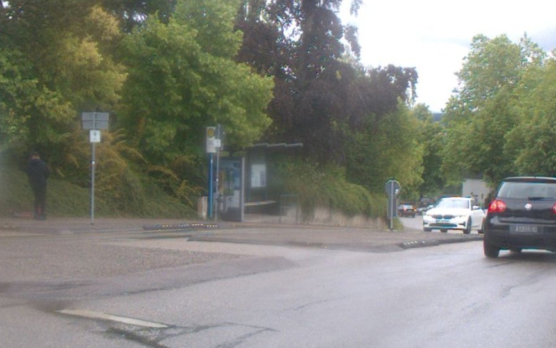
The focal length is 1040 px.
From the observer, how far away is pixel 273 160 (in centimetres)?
4671

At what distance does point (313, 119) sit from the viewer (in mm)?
46694

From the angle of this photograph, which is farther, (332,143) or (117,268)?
(332,143)

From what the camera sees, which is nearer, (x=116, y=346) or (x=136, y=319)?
(x=116, y=346)

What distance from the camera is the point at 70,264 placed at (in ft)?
44.5

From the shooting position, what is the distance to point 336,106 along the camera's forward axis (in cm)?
4550

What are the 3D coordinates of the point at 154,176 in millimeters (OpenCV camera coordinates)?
(-4537, 98, 37911)

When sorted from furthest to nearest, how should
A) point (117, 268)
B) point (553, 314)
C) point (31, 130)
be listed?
point (31, 130) → point (117, 268) → point (553, 314)

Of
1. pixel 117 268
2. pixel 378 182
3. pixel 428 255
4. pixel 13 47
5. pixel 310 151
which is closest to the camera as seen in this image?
pixel 117 268

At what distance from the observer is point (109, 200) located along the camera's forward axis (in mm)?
32881

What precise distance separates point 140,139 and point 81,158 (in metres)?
4.75

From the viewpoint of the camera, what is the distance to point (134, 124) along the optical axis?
38917mm

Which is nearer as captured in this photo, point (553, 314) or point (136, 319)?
point (136, 319)

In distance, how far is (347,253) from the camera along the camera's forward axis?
734 inches

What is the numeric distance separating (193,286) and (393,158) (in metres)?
44.7

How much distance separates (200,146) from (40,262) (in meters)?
25.3

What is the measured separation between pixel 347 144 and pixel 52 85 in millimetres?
24808

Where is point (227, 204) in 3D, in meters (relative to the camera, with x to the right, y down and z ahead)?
(-1.95, 1.12, 39.63)

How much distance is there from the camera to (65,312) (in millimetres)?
10007

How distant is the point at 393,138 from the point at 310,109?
43.1 ft

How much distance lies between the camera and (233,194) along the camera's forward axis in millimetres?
39554

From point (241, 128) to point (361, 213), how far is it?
16450 mm

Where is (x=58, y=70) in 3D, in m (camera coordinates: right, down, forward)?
(-6.79, -3.03, 31.75)
